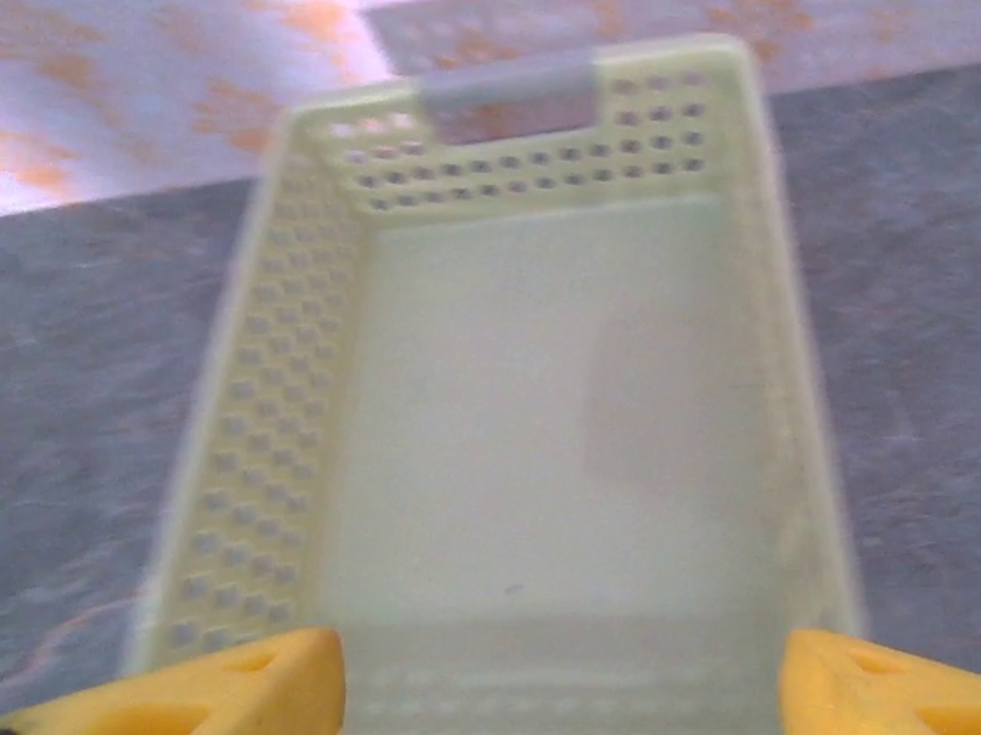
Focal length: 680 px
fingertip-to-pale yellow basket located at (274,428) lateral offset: 12 cm left.
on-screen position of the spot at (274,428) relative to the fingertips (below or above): Above.
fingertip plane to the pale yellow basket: 17 cm.
